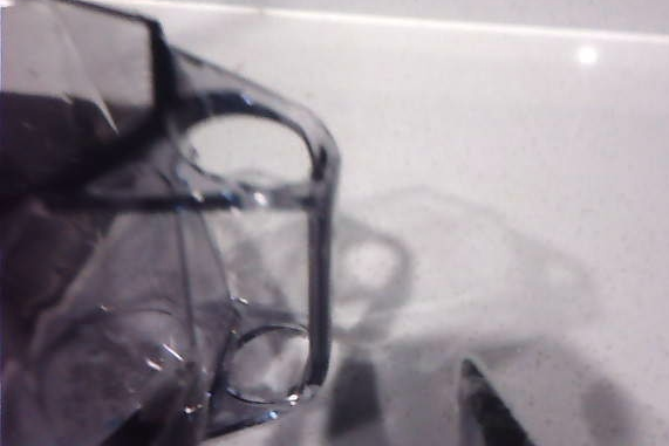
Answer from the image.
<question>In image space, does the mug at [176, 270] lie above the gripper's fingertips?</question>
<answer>yes</answer>
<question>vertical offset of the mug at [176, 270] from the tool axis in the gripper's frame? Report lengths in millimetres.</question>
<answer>down: 43 millimetres</answer>
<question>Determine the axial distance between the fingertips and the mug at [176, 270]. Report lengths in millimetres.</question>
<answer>71 millimetres</answer>
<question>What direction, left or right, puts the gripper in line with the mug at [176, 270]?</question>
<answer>left</answer>
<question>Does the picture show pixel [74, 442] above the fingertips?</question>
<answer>no</answer>
